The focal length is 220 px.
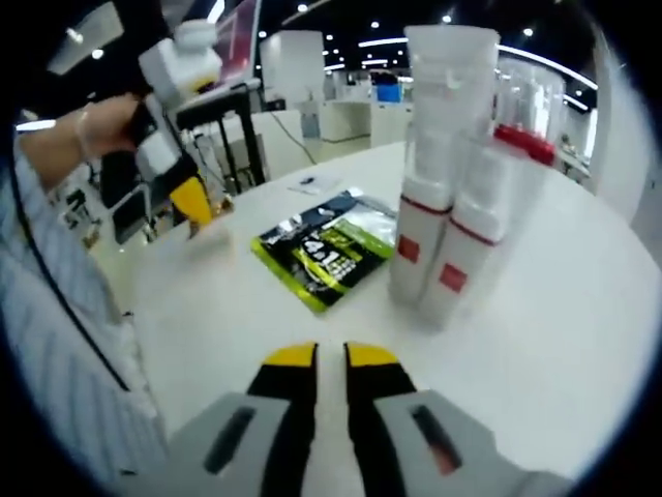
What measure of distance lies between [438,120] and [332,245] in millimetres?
143

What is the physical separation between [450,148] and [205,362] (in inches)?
7.92

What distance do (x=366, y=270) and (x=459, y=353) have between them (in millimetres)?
101

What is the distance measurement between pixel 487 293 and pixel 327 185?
0.262 metres

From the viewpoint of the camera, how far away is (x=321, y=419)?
96mm

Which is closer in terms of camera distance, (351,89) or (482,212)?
(482,212)

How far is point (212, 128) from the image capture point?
126.6 cm

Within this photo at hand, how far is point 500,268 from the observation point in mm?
99

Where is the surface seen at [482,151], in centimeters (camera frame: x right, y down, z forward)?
(6.2, -3.9, 6.7)

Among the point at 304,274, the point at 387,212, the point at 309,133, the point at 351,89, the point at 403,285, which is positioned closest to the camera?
the point at 403,285

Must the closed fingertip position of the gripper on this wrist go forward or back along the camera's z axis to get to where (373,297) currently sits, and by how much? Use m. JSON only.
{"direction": "forward", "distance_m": 0.035}

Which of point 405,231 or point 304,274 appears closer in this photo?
point 405,231

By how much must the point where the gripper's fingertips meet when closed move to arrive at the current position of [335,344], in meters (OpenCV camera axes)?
(-0.009, 0.010, 0.008)

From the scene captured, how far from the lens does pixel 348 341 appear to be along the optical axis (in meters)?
0.136

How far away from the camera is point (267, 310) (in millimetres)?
160

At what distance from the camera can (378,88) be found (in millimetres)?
2238

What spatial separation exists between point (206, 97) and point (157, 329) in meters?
0.363

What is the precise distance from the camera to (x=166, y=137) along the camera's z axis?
0.112 m

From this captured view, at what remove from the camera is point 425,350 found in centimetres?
12.4

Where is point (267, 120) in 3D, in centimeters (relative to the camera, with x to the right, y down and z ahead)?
(-55.3, -108.4, 157.6)

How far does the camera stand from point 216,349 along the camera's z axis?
13.3cm

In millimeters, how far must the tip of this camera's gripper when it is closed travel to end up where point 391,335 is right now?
31

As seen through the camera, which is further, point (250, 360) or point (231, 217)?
point (231, 217)

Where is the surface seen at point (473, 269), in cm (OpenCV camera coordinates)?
(6.9, 1.1, 9.0)

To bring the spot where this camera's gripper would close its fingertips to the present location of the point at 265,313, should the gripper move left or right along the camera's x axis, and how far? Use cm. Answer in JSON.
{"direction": "left", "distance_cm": 6.3}

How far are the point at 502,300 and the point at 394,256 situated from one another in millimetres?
114

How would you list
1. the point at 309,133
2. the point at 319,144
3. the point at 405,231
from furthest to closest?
the point at 309,133 → the point at 319,144 → the point at 405,231
